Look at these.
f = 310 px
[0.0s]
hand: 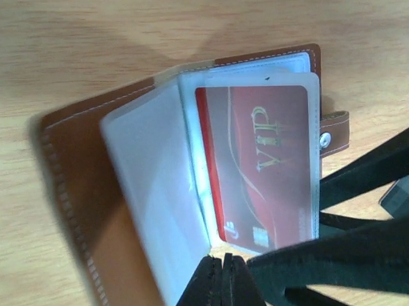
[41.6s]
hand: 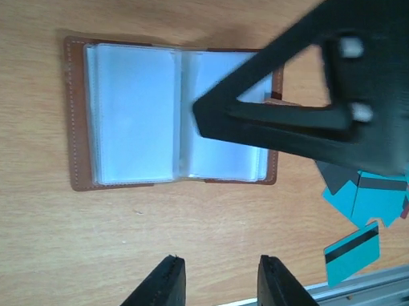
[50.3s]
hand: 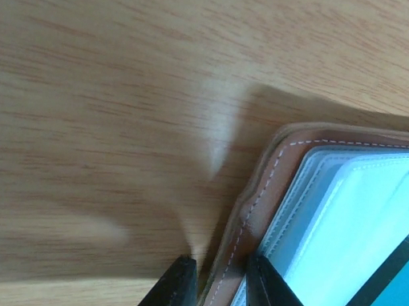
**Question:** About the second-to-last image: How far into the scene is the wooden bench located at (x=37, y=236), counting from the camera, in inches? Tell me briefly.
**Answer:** It's about 8.7 inches away.

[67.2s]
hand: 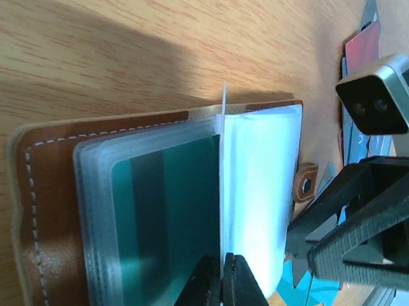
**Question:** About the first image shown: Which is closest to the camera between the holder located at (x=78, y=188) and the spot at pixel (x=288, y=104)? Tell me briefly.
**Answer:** The holder located at (x=78, y=188), I think.

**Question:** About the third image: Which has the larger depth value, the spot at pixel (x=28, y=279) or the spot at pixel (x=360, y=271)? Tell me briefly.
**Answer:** The spot at pixel (x=360, y=271).

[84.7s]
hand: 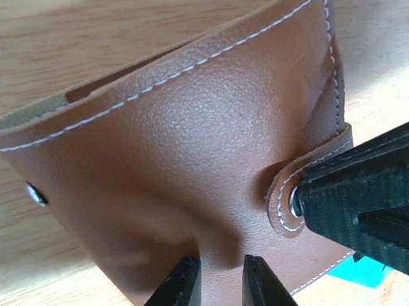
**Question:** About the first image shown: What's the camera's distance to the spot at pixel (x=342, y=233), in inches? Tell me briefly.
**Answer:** Close to 3.4 inches.

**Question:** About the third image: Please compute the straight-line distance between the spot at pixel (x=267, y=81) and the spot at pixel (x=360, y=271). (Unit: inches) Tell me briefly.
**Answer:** I get 3.3 inches.

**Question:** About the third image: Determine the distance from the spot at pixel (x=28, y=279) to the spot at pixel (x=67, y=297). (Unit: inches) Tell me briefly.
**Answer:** Approximately 0.5 inches.

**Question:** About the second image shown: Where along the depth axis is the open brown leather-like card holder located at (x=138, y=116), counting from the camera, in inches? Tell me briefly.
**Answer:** 8.7 inches, roughly.

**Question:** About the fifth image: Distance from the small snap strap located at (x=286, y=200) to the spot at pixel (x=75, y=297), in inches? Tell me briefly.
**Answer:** About 2.8 inches, straight-line.

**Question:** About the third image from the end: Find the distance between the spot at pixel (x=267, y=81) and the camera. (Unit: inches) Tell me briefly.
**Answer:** The camera is 2.7 inches from the spot at pixel (x=267, y=81).

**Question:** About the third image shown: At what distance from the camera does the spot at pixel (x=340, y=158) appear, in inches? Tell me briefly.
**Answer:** Looks like 2.9 inches.

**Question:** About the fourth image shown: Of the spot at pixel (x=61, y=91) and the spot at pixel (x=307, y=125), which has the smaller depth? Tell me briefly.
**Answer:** The spot at pixel (x=61, y=91), it seems.

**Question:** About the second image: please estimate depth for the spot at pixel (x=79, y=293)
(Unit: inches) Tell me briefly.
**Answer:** Its depth is about 9.4 inches.

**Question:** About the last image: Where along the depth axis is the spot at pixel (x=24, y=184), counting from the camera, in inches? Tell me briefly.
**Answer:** I'd say 3.0 inches.

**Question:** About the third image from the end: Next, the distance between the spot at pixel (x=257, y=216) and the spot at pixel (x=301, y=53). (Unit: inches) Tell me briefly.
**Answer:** Straight line: 1.7 inches.

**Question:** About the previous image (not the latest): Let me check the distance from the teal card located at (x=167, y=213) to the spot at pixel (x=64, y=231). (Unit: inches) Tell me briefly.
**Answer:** ~1.2 inches

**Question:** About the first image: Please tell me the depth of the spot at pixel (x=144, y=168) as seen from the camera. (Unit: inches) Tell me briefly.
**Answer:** Looks like 4.4 inches.

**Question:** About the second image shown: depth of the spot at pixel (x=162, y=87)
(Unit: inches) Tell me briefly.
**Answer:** Around 8.8 inches.

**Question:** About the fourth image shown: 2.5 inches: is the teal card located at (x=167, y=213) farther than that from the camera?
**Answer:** Yep.

